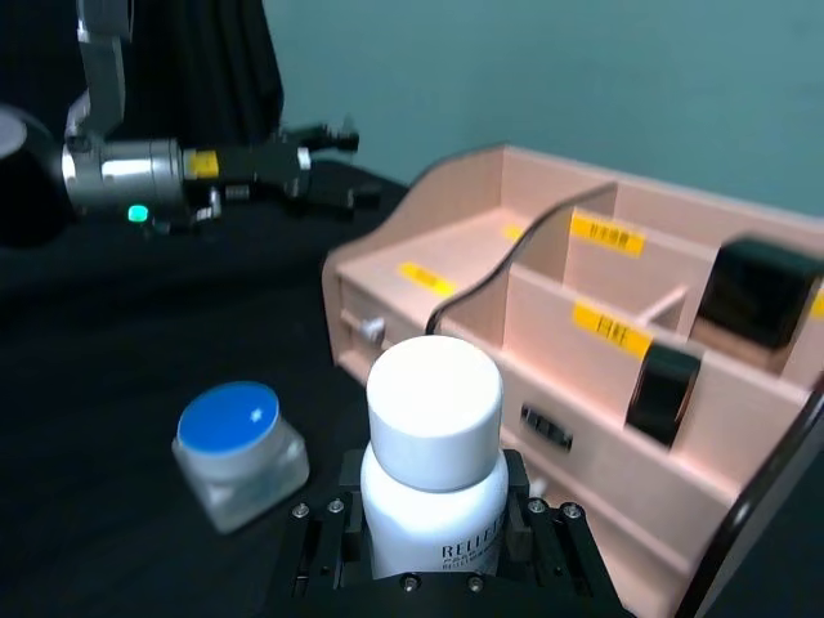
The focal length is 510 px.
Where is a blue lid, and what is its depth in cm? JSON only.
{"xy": [233, 415], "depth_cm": 27.9}
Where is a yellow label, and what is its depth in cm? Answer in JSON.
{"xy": [610, 234], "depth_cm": 31.1}
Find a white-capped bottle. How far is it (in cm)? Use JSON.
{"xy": [433, 470], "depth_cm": 11.8}
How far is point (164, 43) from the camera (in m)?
0.897
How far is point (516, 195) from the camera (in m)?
0.429
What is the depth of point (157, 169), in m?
0.363
